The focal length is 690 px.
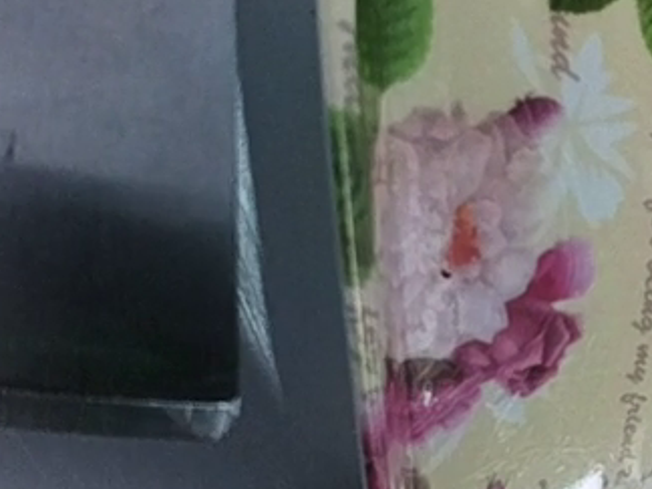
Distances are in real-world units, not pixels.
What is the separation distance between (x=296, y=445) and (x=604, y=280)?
0.162 ft

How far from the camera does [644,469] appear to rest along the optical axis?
11.4 centimetres

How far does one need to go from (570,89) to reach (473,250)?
0.079 feet

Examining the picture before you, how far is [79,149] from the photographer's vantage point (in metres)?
0.065

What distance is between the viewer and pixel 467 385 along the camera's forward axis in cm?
9.1

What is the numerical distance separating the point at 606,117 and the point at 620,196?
0.012 meters

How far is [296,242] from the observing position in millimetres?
76

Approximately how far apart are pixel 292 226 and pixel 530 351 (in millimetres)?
41

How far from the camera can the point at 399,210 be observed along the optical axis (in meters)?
0.079

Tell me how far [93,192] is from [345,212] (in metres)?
0.028

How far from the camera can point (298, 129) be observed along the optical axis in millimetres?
72

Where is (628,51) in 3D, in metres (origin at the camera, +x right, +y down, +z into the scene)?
(0.040, -0.026, 0.082)

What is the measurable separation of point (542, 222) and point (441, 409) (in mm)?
29

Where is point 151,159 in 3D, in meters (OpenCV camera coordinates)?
(-0.018, -0.008, 0.068)

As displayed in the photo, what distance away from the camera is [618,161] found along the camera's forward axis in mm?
88

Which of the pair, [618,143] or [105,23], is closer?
[105,23]

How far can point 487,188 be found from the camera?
8.2cm

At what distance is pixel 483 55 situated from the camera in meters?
0.076

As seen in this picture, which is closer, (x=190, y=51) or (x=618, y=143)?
(x=190, y=51)

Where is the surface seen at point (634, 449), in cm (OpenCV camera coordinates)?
(5.4, 3.8, 11.1)

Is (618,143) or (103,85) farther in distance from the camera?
(618,143)
